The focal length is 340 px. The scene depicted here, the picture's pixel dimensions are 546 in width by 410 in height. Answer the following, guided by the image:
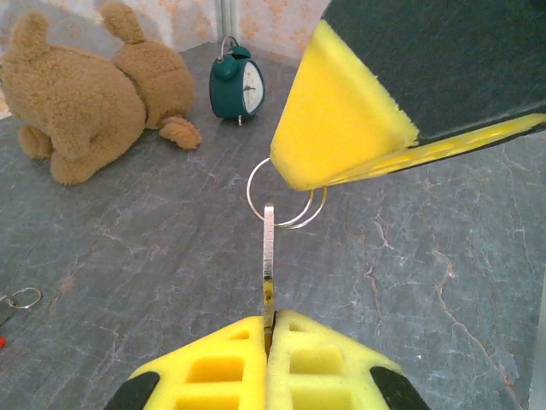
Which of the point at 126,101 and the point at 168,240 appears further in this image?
the point at 126,101

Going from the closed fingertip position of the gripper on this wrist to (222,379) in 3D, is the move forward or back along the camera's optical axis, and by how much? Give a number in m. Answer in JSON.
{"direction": "back", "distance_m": 0.022}

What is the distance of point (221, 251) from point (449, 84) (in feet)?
0.946

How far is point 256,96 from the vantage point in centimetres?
51.2

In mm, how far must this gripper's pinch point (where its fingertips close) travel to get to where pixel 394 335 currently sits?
221

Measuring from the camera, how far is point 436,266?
327 millimetres

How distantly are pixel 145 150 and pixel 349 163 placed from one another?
0.422 m

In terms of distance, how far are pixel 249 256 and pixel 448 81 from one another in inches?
11.01

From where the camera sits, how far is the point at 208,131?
492mm

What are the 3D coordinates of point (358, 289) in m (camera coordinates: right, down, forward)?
(0.082, 0.076, 0.307)

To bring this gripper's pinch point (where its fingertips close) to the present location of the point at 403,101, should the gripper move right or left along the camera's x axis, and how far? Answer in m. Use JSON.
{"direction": "right", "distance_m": 0.026}

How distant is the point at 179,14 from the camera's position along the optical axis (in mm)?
684

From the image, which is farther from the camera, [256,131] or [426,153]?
[256,131]

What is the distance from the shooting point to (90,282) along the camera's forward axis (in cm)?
30.2

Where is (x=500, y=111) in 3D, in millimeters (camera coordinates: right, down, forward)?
(44, -18, 64)

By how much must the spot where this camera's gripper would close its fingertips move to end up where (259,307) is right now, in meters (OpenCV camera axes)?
(-0.009, 0.053, 0.196)

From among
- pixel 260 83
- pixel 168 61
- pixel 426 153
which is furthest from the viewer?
pixel 260 83

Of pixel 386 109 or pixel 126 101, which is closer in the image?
pixel 386 109

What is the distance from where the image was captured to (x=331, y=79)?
0.075m

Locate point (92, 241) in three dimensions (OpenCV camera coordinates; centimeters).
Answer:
(-17.8, 3.6, 33.7)

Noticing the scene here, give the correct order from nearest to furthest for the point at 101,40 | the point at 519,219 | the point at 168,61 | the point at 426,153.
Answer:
the point at 426,153, the point at 519,219, the point at 168,61, the point at 101,40

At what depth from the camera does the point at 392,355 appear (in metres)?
0.263

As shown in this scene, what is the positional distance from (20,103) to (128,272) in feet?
0.683

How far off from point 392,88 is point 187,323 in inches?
10.21

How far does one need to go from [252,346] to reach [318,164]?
0.150 feet

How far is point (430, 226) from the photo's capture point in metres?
0.366

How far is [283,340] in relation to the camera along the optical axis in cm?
7.4
